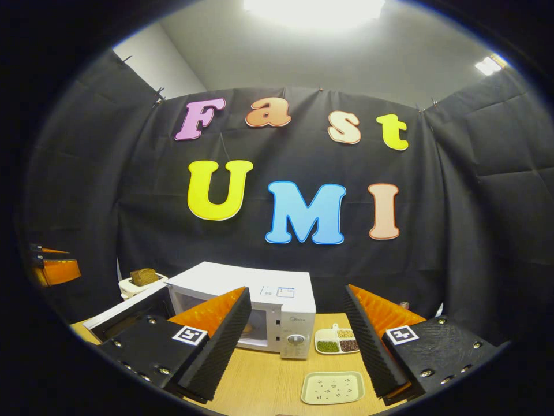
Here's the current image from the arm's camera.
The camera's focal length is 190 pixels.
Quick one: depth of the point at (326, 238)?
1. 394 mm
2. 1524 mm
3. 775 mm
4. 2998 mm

3.

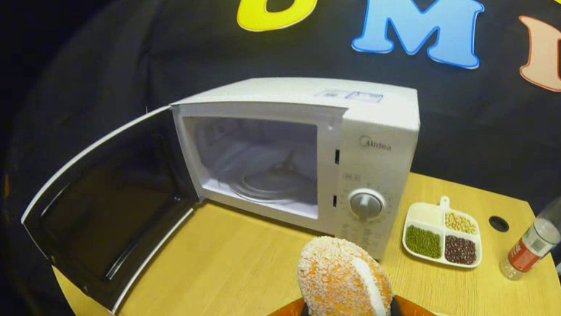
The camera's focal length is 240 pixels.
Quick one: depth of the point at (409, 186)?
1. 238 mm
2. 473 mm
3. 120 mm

2.

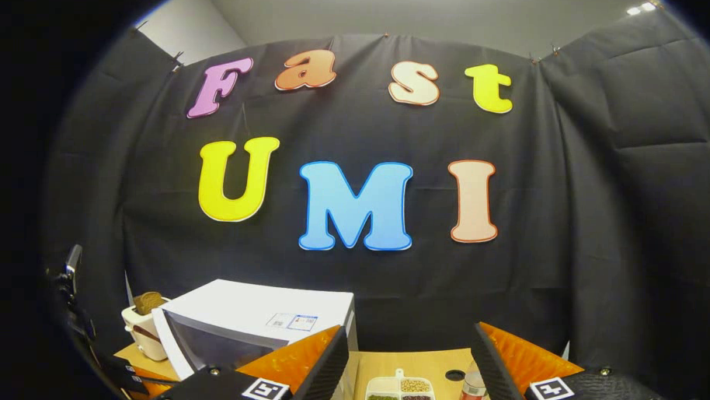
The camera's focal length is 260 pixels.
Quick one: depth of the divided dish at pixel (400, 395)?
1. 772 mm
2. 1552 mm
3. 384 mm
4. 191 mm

3.

